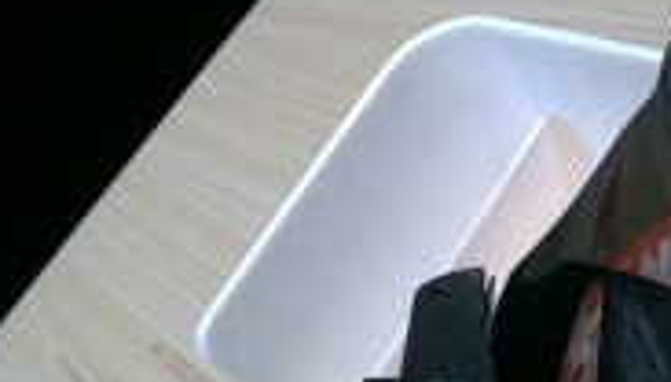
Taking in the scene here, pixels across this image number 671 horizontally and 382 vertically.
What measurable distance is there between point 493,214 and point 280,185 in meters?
0.17

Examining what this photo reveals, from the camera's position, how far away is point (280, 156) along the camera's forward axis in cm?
40.0

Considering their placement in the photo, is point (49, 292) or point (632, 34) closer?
point (632, 34)

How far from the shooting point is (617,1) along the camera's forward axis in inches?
13.06

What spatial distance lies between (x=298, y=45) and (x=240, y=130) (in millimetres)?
57

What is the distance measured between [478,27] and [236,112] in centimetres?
23.1

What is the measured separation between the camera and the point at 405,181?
243mm

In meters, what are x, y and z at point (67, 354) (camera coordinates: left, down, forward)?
(0.128, 0.080, 0.406)

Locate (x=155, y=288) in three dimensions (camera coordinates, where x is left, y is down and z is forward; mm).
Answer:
(84, 47, 396)

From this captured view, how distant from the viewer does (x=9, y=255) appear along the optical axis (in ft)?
1.73

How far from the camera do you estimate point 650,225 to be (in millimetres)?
95

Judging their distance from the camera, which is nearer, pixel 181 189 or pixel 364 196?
pixel 364 196

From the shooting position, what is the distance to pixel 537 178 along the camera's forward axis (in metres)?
0.23

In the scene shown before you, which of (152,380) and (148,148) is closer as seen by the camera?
(152,380)

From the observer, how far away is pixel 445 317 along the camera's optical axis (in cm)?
8.9

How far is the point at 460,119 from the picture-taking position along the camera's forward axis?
24.6 cm

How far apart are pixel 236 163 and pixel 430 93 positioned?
0.19m

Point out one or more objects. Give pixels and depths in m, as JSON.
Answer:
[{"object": "white divided tray", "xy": [320, 229], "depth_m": 0.232}]
